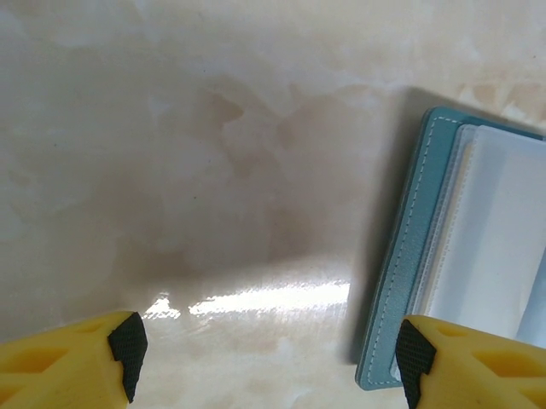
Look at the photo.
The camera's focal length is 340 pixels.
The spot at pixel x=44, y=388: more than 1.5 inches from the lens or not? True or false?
true
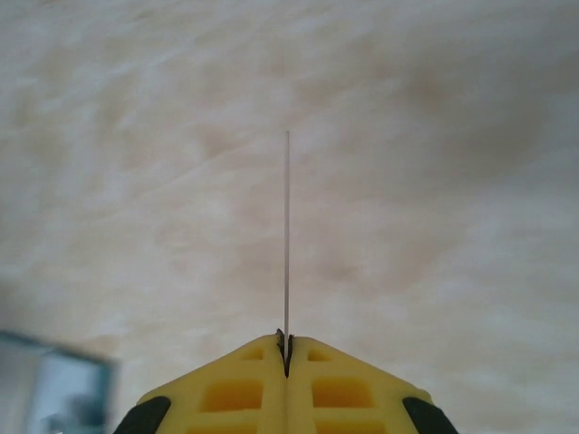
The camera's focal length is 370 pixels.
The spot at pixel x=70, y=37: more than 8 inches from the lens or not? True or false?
true
